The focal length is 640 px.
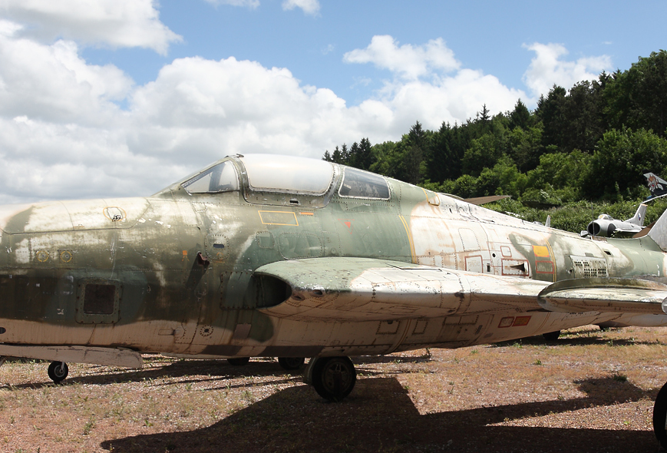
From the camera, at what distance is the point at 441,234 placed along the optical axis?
9.52 meters

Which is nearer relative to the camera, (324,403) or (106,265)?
(106,265)

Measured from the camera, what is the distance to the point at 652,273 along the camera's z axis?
36.8 ft

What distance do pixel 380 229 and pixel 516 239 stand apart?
2.52m

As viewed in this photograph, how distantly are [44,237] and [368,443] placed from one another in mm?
4931

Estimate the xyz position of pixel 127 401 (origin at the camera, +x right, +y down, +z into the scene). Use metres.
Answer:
(-3.93, 3.34, 11.93)

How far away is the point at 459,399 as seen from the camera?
37.8 ft

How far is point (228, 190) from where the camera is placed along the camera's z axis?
8.50 meters

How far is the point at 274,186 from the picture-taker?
874 centimetres

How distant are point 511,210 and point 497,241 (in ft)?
178

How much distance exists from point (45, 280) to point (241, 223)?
240 centimetres

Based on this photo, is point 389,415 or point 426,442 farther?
point 389,415

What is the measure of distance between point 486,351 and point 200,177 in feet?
41.9

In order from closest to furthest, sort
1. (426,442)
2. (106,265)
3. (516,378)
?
(106,265)
(426,442)
(516,378)

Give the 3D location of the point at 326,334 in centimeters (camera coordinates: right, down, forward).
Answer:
(-9, 146, 854)

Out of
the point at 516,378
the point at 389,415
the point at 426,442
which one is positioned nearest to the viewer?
the point at 426,442

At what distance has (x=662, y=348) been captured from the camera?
17684mm

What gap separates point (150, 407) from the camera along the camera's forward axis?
447 inches

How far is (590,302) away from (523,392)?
15.4ft

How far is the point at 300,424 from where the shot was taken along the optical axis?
9.82 metres

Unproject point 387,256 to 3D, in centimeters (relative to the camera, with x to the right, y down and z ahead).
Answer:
(76, 42, 889)

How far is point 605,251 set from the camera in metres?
11.0

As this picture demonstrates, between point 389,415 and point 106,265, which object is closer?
point 106,265
